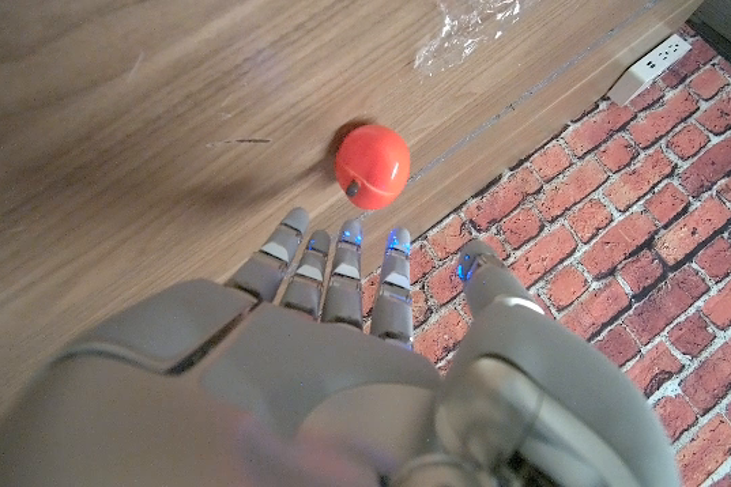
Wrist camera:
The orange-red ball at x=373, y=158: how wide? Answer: 0.054 meters.
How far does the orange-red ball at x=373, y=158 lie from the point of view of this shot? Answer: 0.210 meters.
